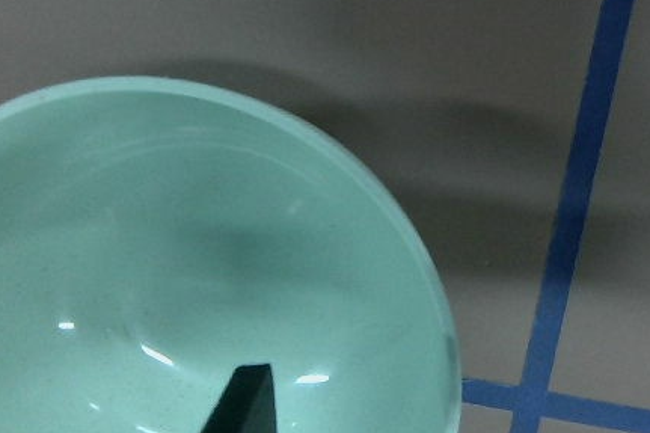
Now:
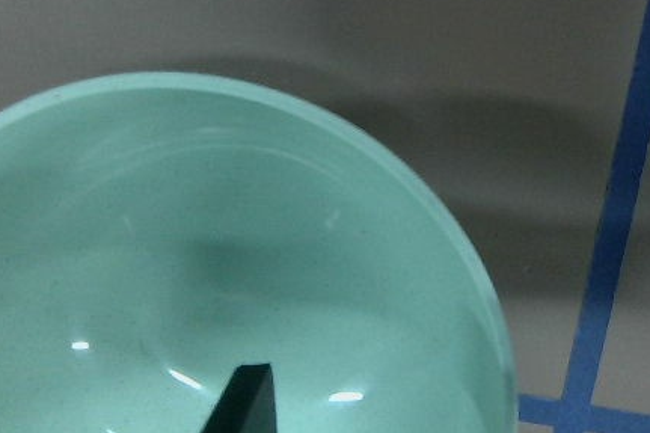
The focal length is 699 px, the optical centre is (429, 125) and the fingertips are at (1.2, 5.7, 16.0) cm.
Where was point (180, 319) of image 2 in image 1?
[160, 302]
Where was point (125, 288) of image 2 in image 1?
[109, 273]
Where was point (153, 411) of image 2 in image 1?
[136, 389]
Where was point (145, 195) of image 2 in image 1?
[127, 186]
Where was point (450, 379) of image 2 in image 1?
[408, 365]
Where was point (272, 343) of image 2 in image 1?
[247, 327]
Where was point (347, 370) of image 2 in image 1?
[316, 354]
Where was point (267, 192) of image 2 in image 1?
[241, 186]
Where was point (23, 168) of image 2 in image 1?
[12, 162]
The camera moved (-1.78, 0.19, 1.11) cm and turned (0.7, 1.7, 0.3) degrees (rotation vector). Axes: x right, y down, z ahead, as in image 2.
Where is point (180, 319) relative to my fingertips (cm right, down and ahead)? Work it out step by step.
Match in image 1: (160, 302)
Lens distortion: small
Without the rotation = (160, 302) rotated by (-0.7, -1.7, -0.3) degrees = (136, 315)
Parallax in x = 136 - 180 = -44 px
Pixels from centre = 136 - 429 = -293 px
Depth = (focal length · move right - pixels from centre · move ahead) / parallax = (699 · (-1.78) - (-293) · 1.11) / (-44) = (-1244.22 - (-325.23)) / (-44) = -918.99 / (-44) = 20.9 cm
Right of the camera = (x - centre x) · depth / focal length = (180 - 429) · 20.9 / 699 = -7.4 cm
Down from the camera = (y - centre y) · depth / focal length = (319 - 125) · 20.9 / 699 = 5.8 cm
From the fingertips = (right, down, depth) - fingertips = (-7.4, 5.8, 20.9) - (1.2, 5.7, 16.0) = (-8.6, 0.1, 4.9) cm
Between the fingers? no
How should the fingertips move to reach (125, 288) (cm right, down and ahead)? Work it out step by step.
Match in image 1: (109, 273)
Lens distortion: small
Without the rotation = (109, 273) rotated by (-0.7, -1.7, -0.3) degrees = (83, 286)
Parallax in x = 83 - 125 = -42 px
Pixels from centre = 83 - 429 = -346 px
Depth = (focal length · move right - pixels from centre · move ahead) / parallax = (699 · (-1.78) - (-346) · 1.11) / (-42) = (-1244.22 - (-384.06)) / (-42) = -860.16 / (-42) = 20.5 cm
Right of the camera = (x - centre x) · depth / focal length = (125 - 429) · 20.5 / 699 = -8.9 cm
Down from the camera = (y - centre y) · depth / focal length = (288 - 125) · 20.5 / 699 = 4.8 cm
From the fingertips = (right, down, depth) - fingertips = (-8.9, 4.8, 20.5) - (1.2, 5.7, 16.0) = (-10.1, -0.9, 4.5) cm
Between the fingers? no
